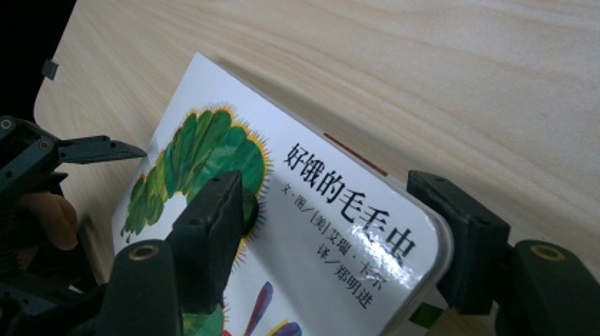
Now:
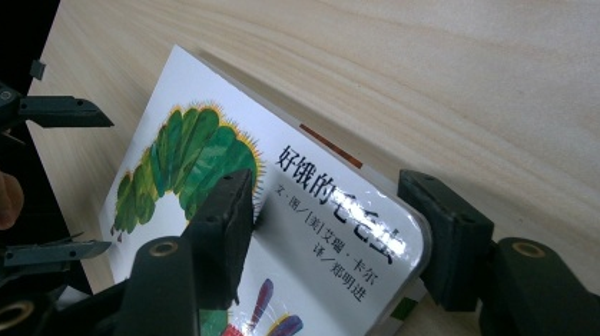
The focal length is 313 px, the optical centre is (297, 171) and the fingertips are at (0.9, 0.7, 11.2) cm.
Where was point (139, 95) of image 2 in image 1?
[157, 100]
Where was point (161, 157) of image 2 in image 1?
[173, 159]
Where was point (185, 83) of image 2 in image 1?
[202, 87]
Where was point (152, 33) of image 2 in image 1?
[171, 39]
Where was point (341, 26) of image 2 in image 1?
[365, 42]
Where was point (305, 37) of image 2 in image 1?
[328, 51]
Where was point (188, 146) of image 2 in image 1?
[200, 147]
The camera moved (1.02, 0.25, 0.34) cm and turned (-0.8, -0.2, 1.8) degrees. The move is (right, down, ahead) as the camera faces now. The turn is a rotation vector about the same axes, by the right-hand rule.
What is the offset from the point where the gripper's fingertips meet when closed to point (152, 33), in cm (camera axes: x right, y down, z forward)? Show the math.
Match in image 1: (171, 39)
Lens distortion: small
With the camera's turn undone = (171, 39) rotated by (0.8, 0.2, -1.8) degrees = (167, 38)
Parallax in x = 167 - 152 = 15 px
Pixels from centre = 167 - 297 = -130 px
Depth = (focal length * move right - pixels from centre * move ahead) / parallax = (313 * 1.02 - (-130) * 0.34) / 15 = (319.26 - (-44.2)) / 15 = 363.46 / 15 = 24.2 cm
Right of the camera ~ -11.3 cm
Down from the camera ~ -10.8 cm
From the fingertips = (right, down, depth) - fingertips = (-11.3, -10.8, 24.2) - (0.9, 0.7, 11.2) = (-12.2, -11.5, 13.0) cm
Between the fingers? no
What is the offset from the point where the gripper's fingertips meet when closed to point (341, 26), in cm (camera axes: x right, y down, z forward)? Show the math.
Match in image 1: (365, 42)
Lens distortion: small
With the camera's turn undone = (365, 42) rotated by (0.8, 0.2, -1.8) degrees = (362, 35)
Parallax in x = 362 - 341 = 21 px
Pixels from centre = 362 - 297 = 65 px
Depth = (focal length * move right - pixels from centre * move ahead) / parallax = (313 * 1.02 - 65 * 0.34) / 21 = (319.26 - 22.1) / 21 = 297.16 / 21 = 14.2 cm
Right of the camera = (x - centre x) * depth / focal length = (341 - 297) * 14.2 / 313 = 2.0 cm
Down from the camera = (y - centre y) * depth / focal length = (26 - 171) * 14.2 / 313 = -6.6 cm
From the fingertips = (right, down, depth) - fingertips = (2.0, -6.6, 14.2) - (0.9, 0.7, 11.2) = (1.1, -7.3, 3.0) cm
Between the fingers? no
